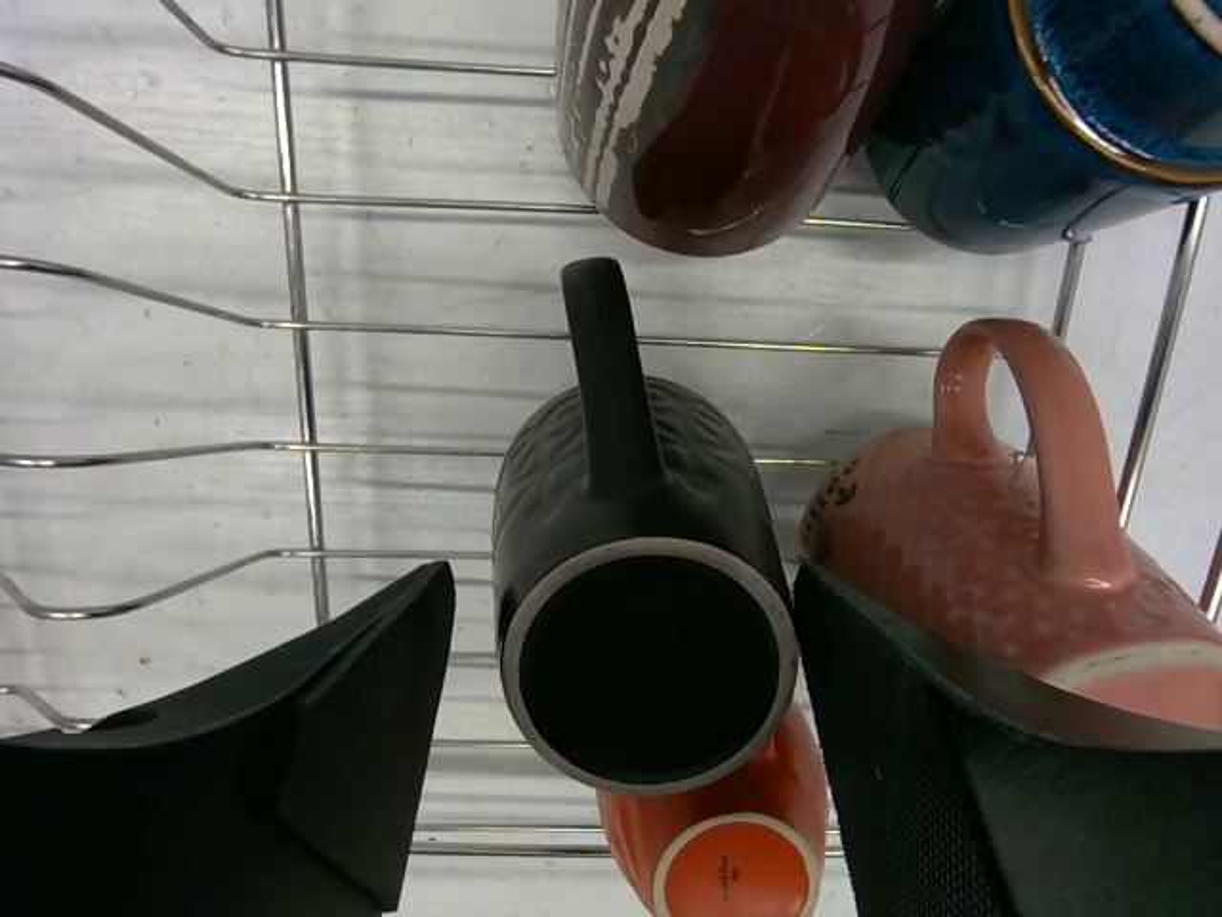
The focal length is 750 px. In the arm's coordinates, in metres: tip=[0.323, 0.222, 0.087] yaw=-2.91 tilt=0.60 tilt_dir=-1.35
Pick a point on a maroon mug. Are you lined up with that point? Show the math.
Maroon mug: pixel (715, 115)
Where the gripper would land, going straight down: (619, 560)
Gap right in the image ≈ 0.014 m
Gap up in the image ≈ 0.079 m
Image right, in the arm's axes = (cos(yaw), sin(yaw)) = (cos(-2.91), sin(-2.91)) = (-0.973, -0.230)
Image up, in the arm's axes = (-sin(yaw), cos(yaw)) = (0.230, -0.973)
Move = gap right × image right + gap up × image up = 0.014 × (-0.973, -0.230) + 0.079 × (0.230, -0.973) = (0.005, -0.080) m
Target = tip + move = (0.323, 0.222) + (0.005, -0.080) = (0.328, 0.142) m
Distance to move = √(0.005² + (-0.080)²) = 0.080 m
Lined up (within 0.02 m)? 0.080 ≥ 0.02, so no
